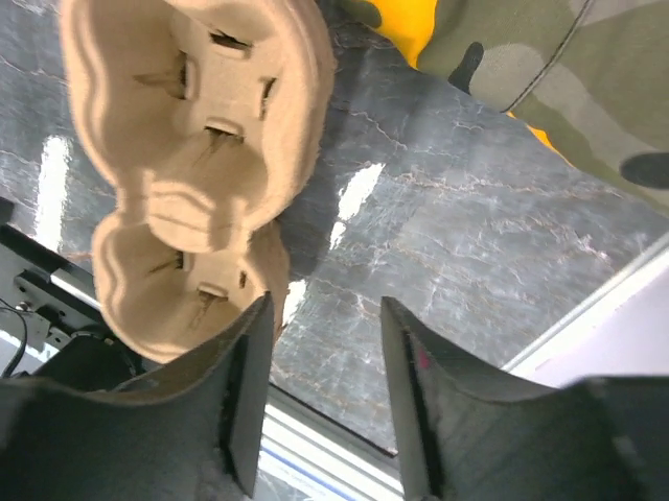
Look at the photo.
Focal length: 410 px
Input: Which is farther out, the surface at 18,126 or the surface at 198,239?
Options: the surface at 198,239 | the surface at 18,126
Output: the surface at 18,126
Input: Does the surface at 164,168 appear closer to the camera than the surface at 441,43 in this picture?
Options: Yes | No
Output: No
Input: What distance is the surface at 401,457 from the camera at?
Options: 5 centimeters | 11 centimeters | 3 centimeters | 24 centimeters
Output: 11 centimeters
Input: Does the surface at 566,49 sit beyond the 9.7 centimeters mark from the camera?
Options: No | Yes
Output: Yes
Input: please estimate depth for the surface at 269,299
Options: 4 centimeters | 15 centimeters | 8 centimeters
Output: 15 centimeters
